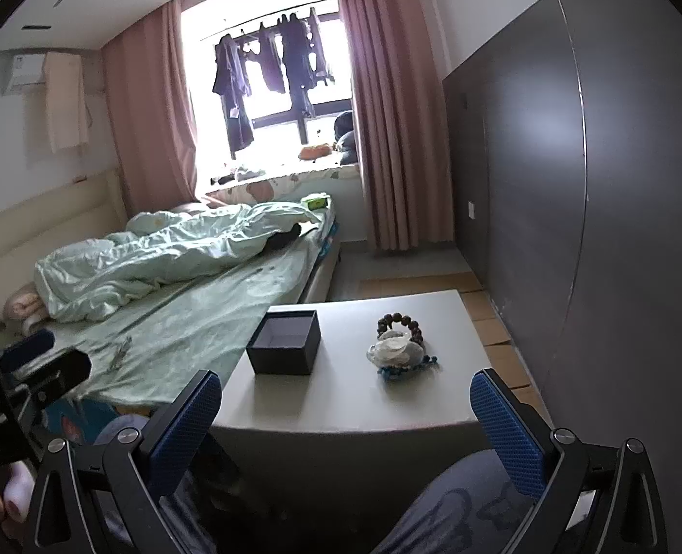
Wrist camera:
Pixel (444, 431) appears at a camera distance of 32.8 cm.
In this photo, of pixel (588, 192) and pixel (159, 230), the one closer to the camera is pixel (588, 192).
Along the camera's viewing axis, pixel (502, 179) is 104.0 cm out.
